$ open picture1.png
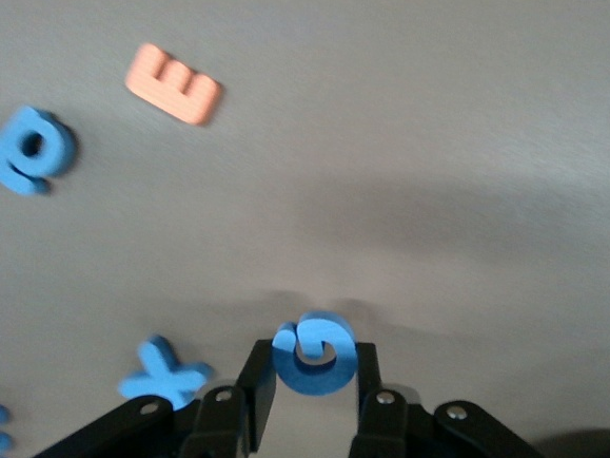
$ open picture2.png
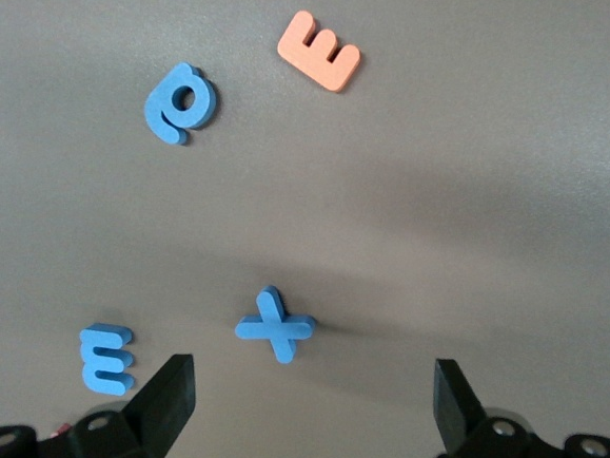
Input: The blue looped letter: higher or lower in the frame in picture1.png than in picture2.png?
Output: lower
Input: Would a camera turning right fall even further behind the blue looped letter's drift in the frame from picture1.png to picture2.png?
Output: yes
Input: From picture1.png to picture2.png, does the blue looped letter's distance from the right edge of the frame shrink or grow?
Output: grow
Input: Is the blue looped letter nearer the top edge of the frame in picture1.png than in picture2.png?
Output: no
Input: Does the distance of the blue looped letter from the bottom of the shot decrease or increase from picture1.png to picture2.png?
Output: increase
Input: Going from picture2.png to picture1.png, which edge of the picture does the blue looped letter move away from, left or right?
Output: left
